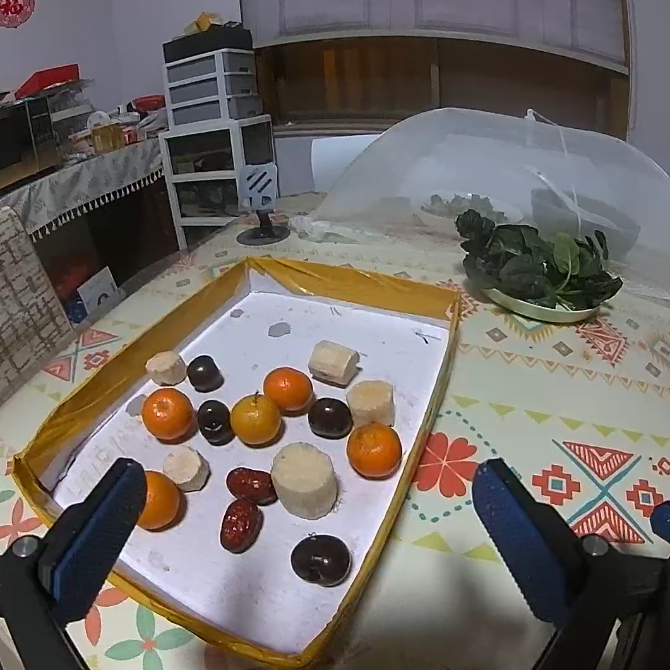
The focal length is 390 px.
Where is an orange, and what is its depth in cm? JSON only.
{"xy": [372, 446], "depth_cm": 21.6}
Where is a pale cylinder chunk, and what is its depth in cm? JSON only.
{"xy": [302, 472], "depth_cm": 19.9}
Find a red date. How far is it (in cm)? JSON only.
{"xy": [242, 520], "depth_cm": 19.2}
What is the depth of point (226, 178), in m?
1.38
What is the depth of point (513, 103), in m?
1.12
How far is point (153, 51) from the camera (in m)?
1.35
